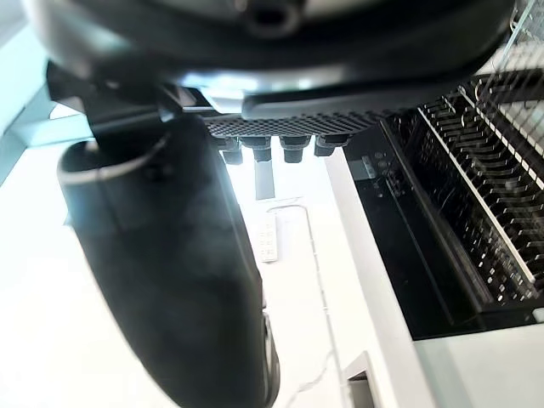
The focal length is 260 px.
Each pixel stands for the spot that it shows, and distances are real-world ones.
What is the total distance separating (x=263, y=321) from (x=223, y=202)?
1.63 inches

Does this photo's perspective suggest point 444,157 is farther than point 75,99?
Yes

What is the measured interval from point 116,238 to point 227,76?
39 millimetres

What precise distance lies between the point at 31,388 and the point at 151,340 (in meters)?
1.19

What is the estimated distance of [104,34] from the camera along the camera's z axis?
0.135ft

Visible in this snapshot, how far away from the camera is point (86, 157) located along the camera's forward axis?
0.169 ft

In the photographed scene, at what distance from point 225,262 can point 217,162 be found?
25 mm

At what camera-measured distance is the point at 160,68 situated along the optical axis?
0.152ft

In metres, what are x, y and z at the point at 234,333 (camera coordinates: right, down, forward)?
(-0.011, 0.034, 0.068)

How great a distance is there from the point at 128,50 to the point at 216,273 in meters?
0.05

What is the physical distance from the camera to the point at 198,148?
0.06 m

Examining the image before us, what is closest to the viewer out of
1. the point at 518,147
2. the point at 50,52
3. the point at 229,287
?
the point at 50,52

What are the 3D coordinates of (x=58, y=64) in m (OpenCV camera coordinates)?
(-0.039, -0.026, 0.046)

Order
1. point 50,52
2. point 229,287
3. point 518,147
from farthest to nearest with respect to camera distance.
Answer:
point 518,147 → point 229,287 → point 50,52

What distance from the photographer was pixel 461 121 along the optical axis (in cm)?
55.9

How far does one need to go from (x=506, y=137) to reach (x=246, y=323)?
665 mm

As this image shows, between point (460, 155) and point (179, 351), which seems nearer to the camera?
point (179, 351)

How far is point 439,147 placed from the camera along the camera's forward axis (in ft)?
1.76

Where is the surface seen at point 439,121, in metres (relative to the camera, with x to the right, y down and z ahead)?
(0.368, -0.190, 0.574)

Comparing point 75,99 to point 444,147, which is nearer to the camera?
point 75,99

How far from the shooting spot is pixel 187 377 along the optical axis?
0.212 feet

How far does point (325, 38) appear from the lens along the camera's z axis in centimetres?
4.3

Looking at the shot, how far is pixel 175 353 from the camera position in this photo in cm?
6.3
